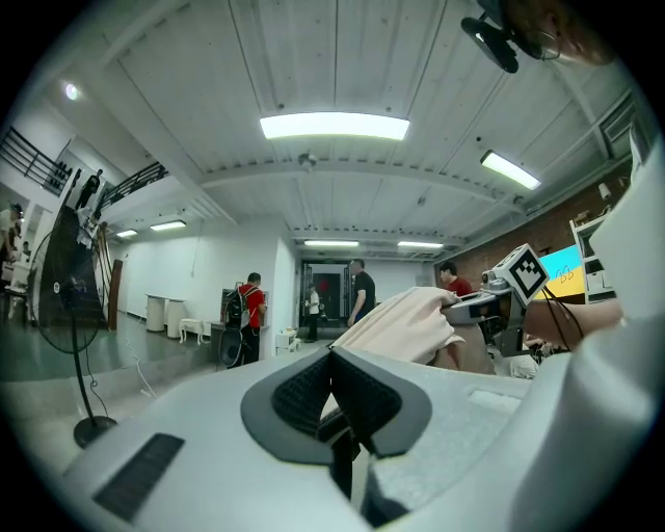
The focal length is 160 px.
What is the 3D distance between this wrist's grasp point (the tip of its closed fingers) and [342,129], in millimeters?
1525

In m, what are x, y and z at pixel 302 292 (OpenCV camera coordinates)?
(-0.999, 0.870, 5.173)

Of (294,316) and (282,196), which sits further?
(294,316)

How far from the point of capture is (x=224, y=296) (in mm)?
2493

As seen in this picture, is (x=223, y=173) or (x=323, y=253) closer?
(x=223, y=173)

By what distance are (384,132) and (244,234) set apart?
119.72 inches

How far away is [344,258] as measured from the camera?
4804 millimetres

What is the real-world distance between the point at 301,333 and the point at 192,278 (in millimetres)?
3419

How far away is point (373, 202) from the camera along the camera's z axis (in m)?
2.74

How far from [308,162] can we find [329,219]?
201.3cm

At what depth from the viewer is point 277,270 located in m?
3.02

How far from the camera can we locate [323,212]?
10.266 ft

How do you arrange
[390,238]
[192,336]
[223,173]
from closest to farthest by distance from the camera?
[223,173] → [192,336] → [390,238]

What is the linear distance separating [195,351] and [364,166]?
3757 mm

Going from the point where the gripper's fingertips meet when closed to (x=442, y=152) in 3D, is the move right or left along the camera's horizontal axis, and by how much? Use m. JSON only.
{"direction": "right", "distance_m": 1.396}

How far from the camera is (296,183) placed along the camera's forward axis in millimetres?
2271

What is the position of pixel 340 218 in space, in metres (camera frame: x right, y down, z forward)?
(0.170, -1.067, 3.392)

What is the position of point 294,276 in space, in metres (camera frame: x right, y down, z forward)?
(-1.087, 0.294, 4.399)

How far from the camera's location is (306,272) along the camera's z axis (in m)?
5.24

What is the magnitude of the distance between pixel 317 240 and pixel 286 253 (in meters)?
0.79

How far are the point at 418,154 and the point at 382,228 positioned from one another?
2177 millimetres

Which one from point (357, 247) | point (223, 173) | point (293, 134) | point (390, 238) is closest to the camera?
point (293, 134)

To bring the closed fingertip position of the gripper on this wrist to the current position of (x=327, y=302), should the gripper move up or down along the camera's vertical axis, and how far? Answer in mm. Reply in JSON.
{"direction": "down", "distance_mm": 1168}

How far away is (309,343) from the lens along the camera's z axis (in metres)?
4.13

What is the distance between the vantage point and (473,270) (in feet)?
11.99

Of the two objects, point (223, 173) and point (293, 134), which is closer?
point (293, 134)

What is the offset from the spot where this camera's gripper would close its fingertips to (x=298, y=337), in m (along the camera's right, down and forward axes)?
(-1.083, 2.188, 4.564)
